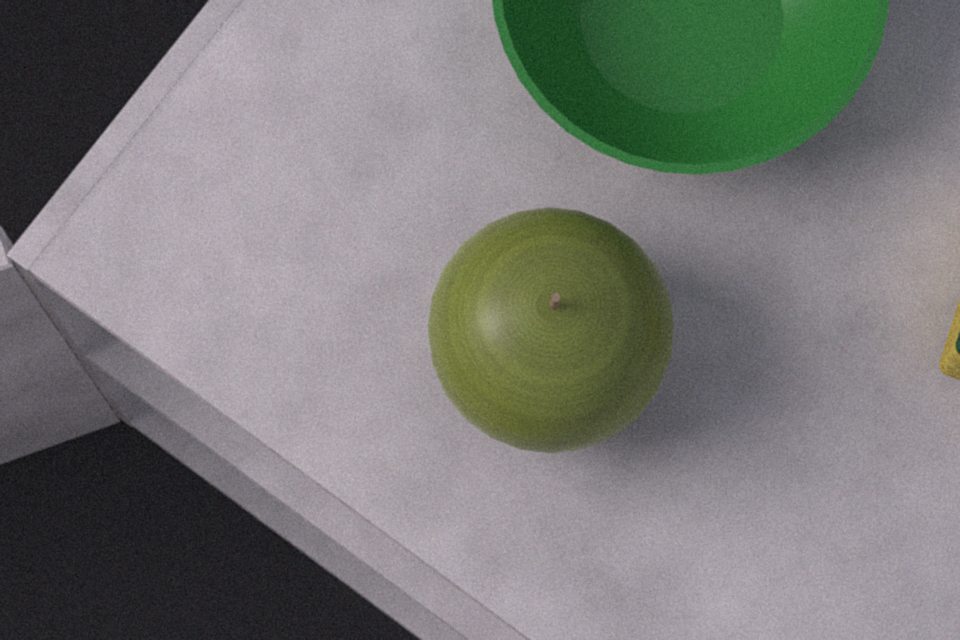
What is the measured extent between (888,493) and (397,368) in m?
0.15

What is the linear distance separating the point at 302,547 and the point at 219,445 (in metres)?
0.13

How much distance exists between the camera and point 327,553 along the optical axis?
1.08m

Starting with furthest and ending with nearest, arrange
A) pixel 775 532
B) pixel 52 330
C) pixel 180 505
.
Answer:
pixel 180 505, pixel 52 330, pixel 775 532

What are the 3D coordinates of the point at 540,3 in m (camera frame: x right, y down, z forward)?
(0.018, -0.095, 0.841)

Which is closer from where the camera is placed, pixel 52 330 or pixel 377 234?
pixel 377 234

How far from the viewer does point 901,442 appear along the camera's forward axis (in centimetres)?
82.8

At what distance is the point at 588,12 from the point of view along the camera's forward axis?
2.791 ft

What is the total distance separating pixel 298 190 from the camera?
2.764ft

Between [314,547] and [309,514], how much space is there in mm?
131

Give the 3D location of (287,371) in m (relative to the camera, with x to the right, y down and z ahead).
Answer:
(-0.057, 0.015, 0.831)

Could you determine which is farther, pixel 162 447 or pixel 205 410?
pixel 162 447

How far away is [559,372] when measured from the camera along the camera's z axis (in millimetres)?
770

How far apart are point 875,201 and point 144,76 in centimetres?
38.8

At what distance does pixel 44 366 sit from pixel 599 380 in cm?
26.9

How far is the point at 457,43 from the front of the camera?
85.3 centimetres

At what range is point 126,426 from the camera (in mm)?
1100

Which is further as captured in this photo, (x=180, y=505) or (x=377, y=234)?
(x=180, y=505)

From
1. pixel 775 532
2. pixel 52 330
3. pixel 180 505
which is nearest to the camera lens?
pixel 775 532

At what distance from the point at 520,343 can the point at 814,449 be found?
0.11 m

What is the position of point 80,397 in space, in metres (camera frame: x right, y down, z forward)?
(-0.147, 0.029, 1.034)

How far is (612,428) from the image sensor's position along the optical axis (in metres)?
0.79

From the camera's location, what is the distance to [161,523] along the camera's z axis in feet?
3.58
